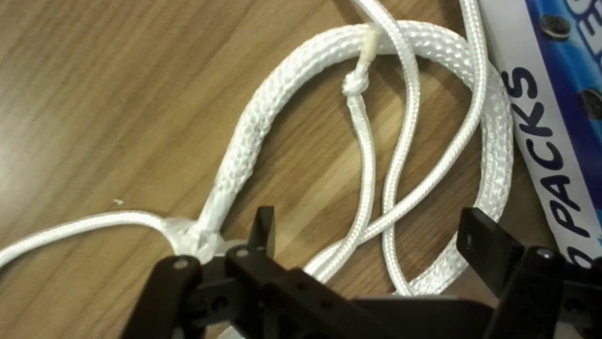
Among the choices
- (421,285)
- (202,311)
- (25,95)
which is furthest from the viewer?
(421,285)

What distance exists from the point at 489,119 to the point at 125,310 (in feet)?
0.664

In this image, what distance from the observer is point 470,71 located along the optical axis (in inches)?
6.19

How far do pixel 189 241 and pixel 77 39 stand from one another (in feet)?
0.323

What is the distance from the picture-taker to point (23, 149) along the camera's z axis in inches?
6.00

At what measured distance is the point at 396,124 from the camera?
6.69 inches

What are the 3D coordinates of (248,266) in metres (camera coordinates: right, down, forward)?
(-0.017, 0.030, 0.108)

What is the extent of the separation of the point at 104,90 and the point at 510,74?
0.589 feet

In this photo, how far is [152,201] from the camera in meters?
0.164

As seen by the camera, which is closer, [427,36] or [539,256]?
[539,256]

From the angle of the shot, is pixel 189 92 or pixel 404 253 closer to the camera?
pixel 189 92

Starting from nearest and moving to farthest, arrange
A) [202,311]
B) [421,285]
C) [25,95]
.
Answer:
[202,311], [25,95], [421,285]

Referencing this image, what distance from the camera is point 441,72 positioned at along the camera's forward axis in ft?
0.549

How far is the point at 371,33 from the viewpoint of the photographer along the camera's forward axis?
5.80 inches

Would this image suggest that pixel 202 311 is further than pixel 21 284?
No

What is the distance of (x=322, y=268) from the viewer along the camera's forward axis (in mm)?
175

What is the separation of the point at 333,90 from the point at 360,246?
81 millimetres

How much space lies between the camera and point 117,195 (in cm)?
16.1

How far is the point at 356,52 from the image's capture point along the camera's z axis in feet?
0.502

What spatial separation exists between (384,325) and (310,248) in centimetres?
10.2

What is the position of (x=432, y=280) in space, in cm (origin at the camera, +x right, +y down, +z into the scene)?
(6.8, 5.7, 18.1)

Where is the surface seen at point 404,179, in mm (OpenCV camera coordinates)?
(52, 4, 177)

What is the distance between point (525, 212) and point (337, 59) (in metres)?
0.133
